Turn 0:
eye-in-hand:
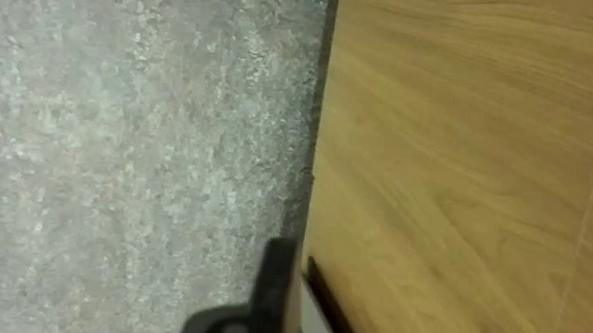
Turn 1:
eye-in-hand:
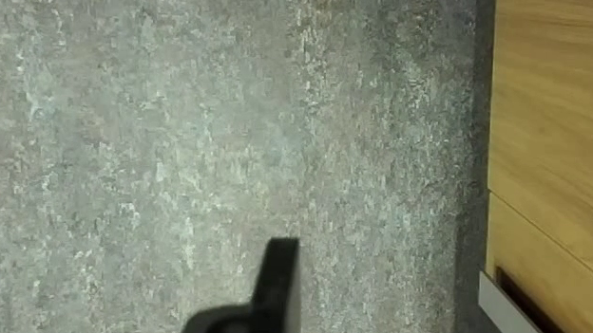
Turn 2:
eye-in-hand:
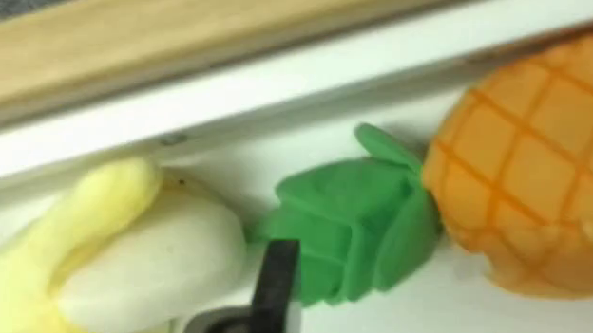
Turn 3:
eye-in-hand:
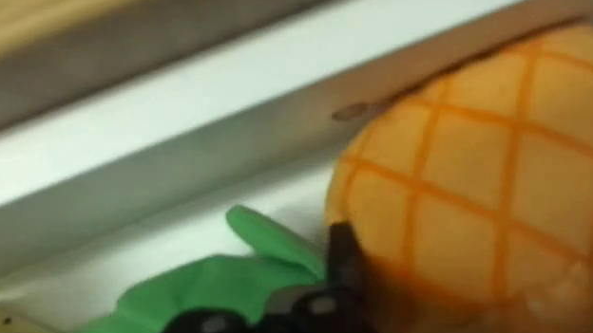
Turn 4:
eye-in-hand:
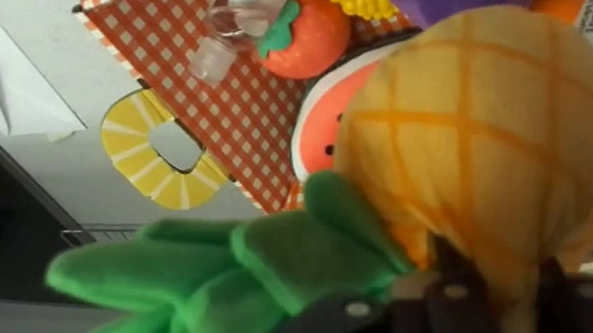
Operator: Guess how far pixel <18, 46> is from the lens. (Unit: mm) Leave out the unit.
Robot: 527
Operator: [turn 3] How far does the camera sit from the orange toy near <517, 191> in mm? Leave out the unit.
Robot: 141
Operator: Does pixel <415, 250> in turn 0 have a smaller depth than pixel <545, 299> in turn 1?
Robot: Yes.
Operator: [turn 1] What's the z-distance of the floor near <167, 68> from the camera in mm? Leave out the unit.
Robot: 864
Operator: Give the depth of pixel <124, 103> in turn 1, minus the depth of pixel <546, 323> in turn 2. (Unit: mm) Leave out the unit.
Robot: 601
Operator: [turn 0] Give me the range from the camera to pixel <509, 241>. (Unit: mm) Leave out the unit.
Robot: 429
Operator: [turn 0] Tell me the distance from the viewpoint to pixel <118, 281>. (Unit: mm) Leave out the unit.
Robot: 953
